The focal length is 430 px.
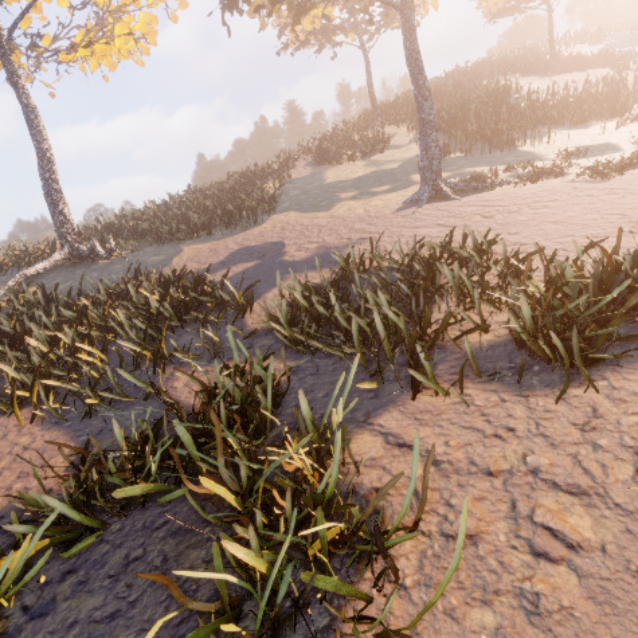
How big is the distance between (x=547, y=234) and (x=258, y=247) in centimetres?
894

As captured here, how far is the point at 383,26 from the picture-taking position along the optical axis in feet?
98.6

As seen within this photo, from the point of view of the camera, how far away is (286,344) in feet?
25.9

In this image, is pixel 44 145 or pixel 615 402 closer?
pixel 615 402

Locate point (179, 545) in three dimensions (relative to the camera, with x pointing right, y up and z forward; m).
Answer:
(-1.38, -2.24, 4.15)

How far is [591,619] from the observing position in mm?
3031

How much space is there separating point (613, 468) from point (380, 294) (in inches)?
155

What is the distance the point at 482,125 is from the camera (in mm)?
23378

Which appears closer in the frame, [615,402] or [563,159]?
[615,402]

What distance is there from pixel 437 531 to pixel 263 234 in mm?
14221

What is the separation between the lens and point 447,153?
22.5 metres

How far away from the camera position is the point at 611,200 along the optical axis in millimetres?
11739

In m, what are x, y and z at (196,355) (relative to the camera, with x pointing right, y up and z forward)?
(-2.29, -0.69, 8.03)

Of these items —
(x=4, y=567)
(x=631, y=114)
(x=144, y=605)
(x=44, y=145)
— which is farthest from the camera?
(x=631, y=114)

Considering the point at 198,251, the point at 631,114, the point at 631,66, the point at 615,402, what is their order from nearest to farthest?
the point at 615,402 → the point at 198,251 → the point at 631,114 → the point at 631,66

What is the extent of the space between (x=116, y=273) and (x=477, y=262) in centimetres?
1256

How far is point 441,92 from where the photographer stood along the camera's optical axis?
106 ft

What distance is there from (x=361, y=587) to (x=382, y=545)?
1.01 metres

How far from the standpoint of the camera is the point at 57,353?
9.39m

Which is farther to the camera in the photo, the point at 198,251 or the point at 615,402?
the point at 198,251

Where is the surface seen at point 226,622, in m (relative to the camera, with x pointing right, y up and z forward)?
(-0.71, -2.31, 3.20)

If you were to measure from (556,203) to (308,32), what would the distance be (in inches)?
911

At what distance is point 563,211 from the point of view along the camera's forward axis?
1177 cm
